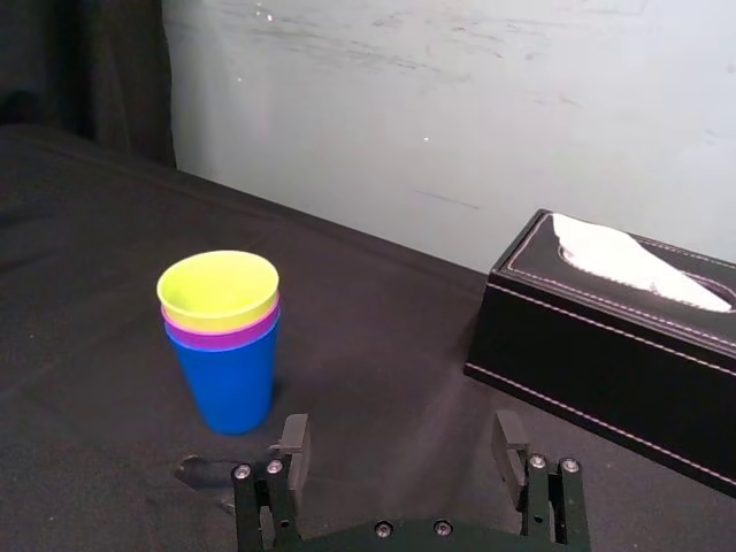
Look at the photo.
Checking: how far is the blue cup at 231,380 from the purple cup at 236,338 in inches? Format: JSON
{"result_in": 1.2}
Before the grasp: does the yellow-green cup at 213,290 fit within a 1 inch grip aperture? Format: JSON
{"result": false}
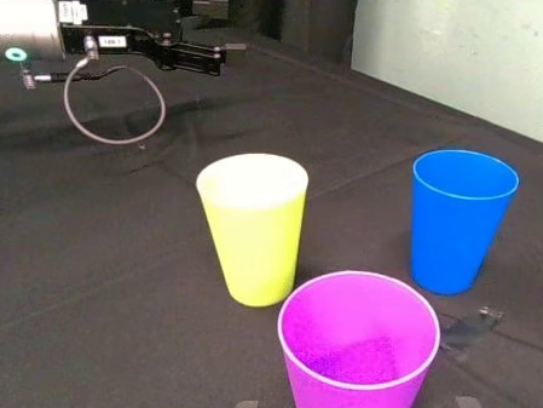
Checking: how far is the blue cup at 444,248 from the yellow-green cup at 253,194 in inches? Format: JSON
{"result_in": 5.0}
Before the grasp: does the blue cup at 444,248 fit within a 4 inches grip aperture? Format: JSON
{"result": true}
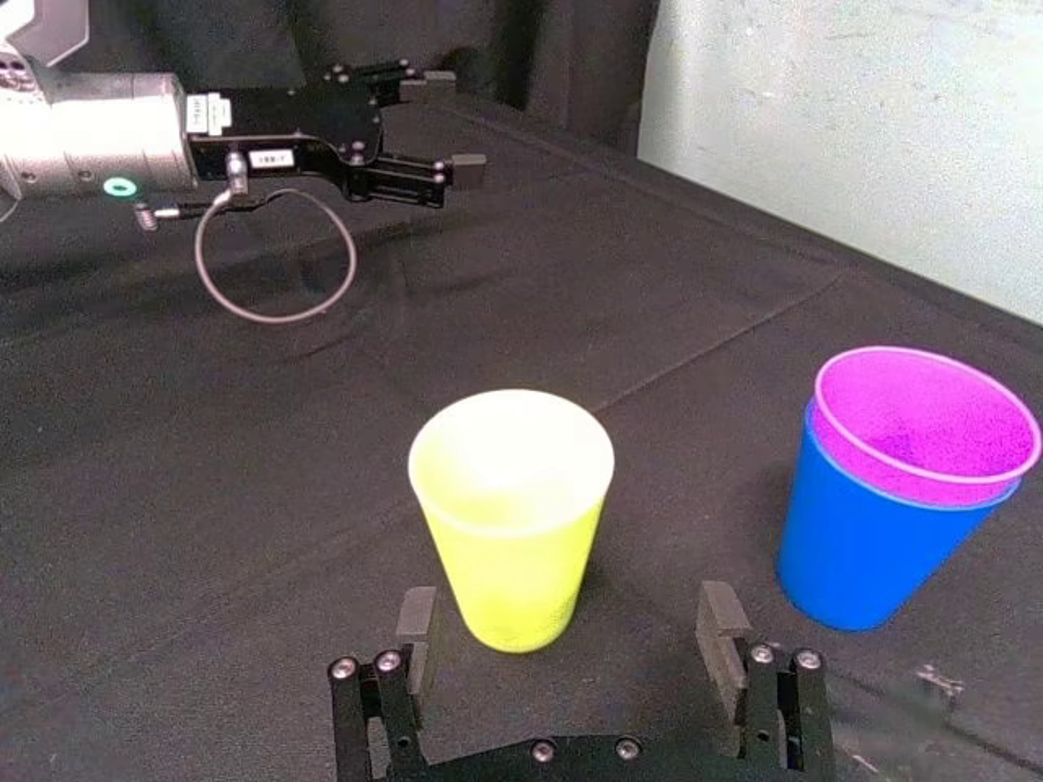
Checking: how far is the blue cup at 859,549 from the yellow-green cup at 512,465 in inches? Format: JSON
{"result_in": 4.7}
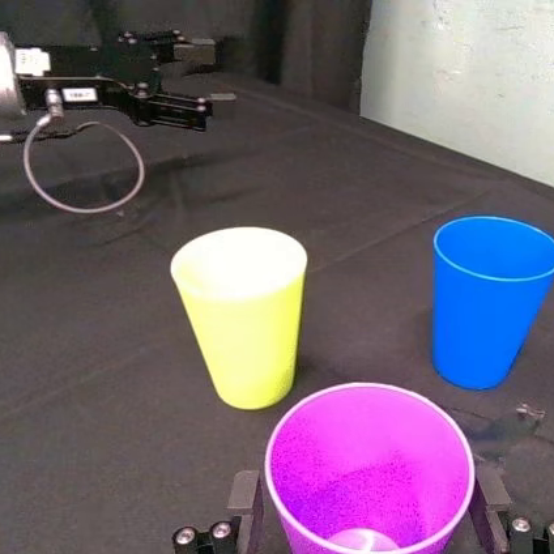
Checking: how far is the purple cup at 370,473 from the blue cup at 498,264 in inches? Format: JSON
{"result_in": 6.0}
